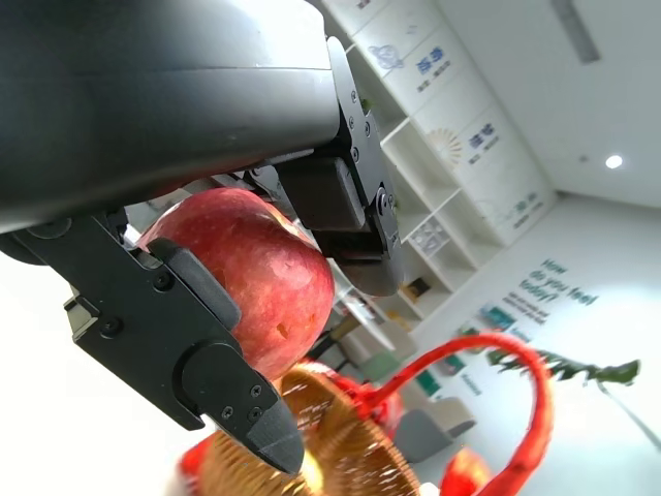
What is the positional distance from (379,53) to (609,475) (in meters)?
3.215

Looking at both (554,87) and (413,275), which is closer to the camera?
(554,87)

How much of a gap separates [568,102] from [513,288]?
5.135 feet

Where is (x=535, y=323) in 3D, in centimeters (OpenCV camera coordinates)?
(155.9, 59.3, 318.2)

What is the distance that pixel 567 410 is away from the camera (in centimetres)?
257.9

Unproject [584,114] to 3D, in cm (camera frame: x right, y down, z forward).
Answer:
(174.7, -94.5, 285.7)

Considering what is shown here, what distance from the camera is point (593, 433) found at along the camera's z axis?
2.388 meters

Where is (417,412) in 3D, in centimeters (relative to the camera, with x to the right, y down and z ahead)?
(51.3, 103.6, 256.2)

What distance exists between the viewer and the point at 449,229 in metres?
4.016

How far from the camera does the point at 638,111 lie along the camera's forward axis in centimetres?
245.9

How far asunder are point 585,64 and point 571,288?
1.623 meters

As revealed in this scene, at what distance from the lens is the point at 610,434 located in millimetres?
2319

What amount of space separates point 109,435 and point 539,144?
3970mm

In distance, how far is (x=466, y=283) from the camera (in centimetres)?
408.9

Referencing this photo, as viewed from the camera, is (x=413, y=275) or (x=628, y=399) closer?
(x=628, y=399)

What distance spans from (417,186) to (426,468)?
7.892ft

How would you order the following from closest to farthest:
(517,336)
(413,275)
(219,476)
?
(219,476) < (517,336) < (413,275)

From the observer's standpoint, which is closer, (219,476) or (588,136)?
(219,476)

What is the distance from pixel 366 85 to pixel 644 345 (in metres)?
2.851

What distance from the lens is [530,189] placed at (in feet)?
12.783

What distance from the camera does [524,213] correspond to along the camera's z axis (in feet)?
12.997

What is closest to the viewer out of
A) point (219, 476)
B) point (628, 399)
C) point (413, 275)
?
point (219, 476)

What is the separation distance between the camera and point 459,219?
412.9 centimetres
